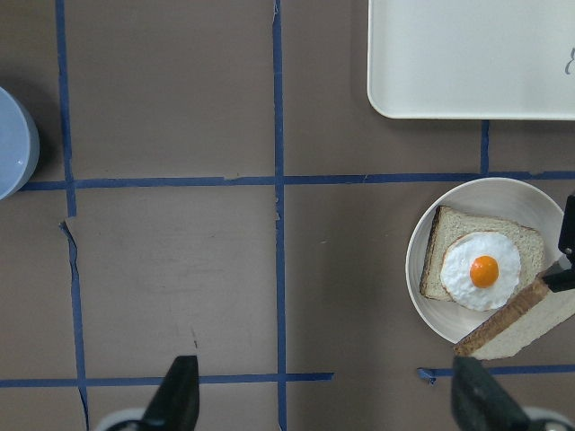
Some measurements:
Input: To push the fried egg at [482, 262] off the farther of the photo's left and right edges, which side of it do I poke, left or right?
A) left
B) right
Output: B)
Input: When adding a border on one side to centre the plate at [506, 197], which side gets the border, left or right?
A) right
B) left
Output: A)
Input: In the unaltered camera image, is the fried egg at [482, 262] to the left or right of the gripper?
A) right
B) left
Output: A)
